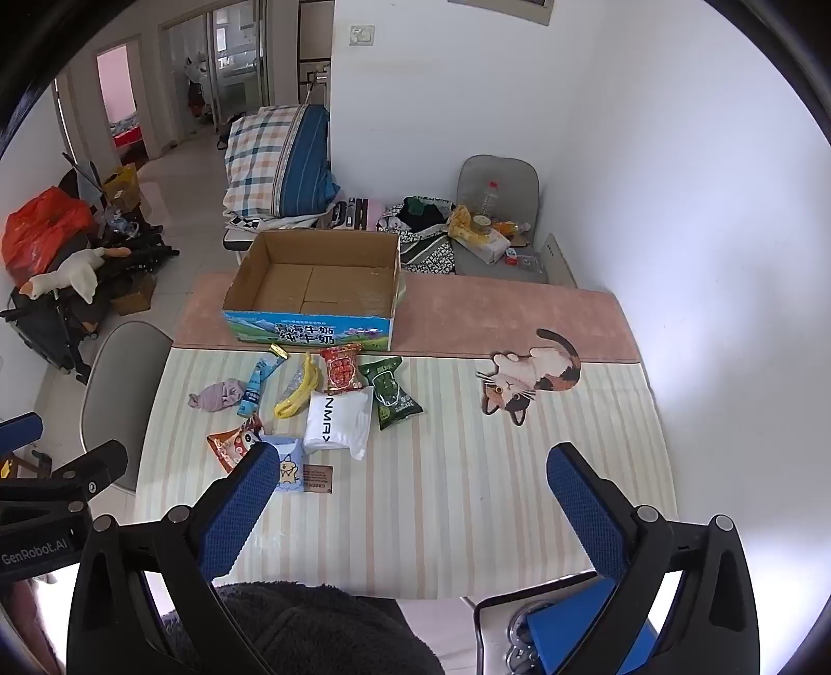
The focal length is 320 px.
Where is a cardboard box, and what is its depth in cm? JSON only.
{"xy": [304, 286], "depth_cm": 72.0}
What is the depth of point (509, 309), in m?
0.762
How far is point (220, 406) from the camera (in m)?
0.531
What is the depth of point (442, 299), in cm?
75.1
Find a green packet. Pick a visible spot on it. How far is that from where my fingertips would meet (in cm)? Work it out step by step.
Where the fingertips would meet: at (415, 440), depth ~ 12.9 cm
Green packet: at (396, 404), depth ~ 56.4 cm
Forward = object depth - fingertip depth = 56.4 - 12.9 = 43.5 cm
Right of the fingertips ~ -3.1 cm
Down from the fingertips ~ 5.6 cm
Straight-line distance = sqrt(forward**2 + right**2 + down**2) = sqrt(43.5**2 + (-3.1)**2 + 5.6**2) = 44.0 cm
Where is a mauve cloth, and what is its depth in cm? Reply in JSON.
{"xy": [223, 394], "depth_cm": 52.8}
